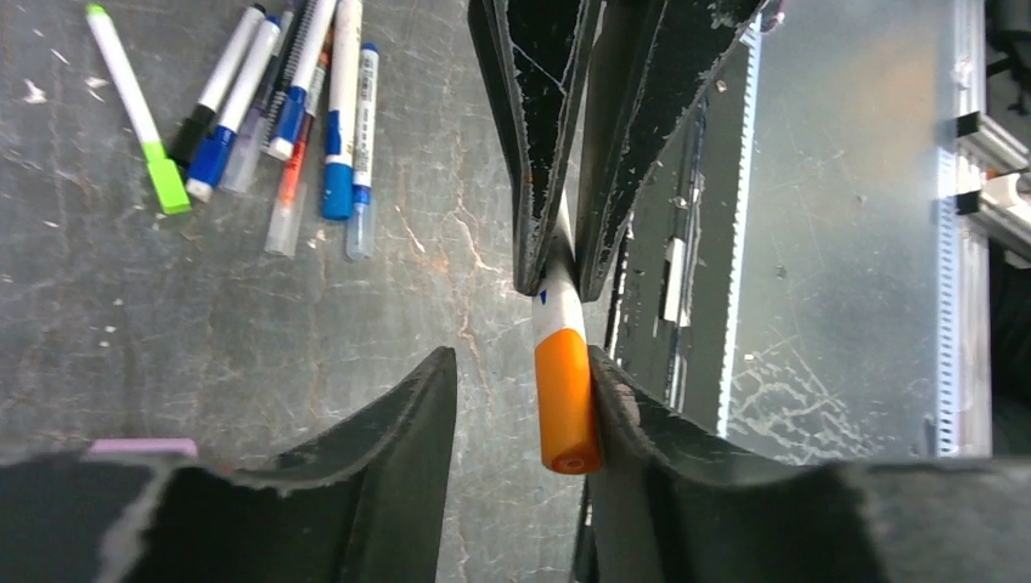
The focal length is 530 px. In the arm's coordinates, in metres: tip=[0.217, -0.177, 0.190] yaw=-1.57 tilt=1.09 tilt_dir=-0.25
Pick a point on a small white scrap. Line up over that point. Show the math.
Small white scrap: at (37, 96)
Where the gripper would land: (388, 365)
Offset right in the picture: about -0.173 m
Offset up in the picture: about 0.127 m
Picture right, in the arm's axes = (cos(yaw), sin(yaw)) = (cos(-1.57), sin(-1.57)) = (0.001, -1.000)
Picture up, in the arm's axes = (-sin(yaw), cos(yaw)) = (1.000, 0.001)
Move = offset right * picture right + offset up * picture up = -0.173 * (0.001, -1.000) + 0.127 * (1.000, 0.001) = (0.127, 0.173) m
Target = tip + move = (0.217, -0.177) + (0.127, 0.173) = (0.344, -0.004) m
Length of the move = sqrt(0.127^2 + 0.173^2) = 0.215 m
Lined up before the move (within 0.02 m)? 0.215 >= 0.02, so no
